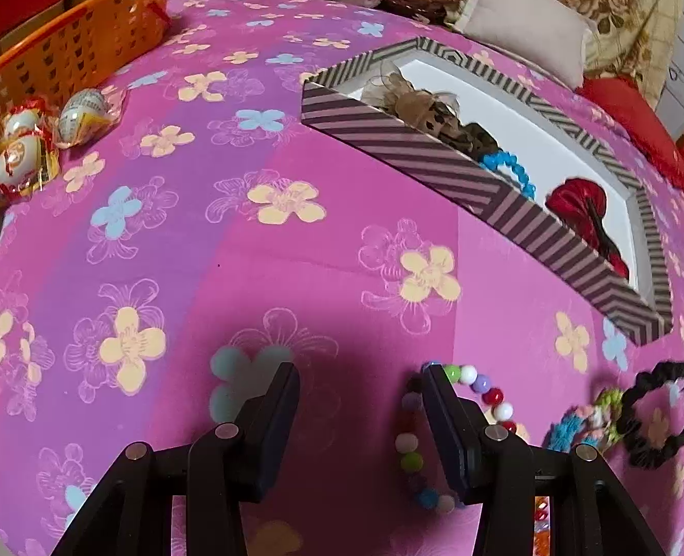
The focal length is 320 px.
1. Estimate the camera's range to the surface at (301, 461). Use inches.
Somewhere near 4.5in.
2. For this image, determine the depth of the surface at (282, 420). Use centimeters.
Roughly 9.1cm from the viewpoint.
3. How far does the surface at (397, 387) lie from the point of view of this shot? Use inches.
It's roughly 5.3in from the lens.
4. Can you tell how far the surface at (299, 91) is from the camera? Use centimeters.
About 24.3cm from the camera.
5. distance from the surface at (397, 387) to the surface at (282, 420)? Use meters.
0.062m
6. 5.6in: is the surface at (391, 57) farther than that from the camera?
Yes
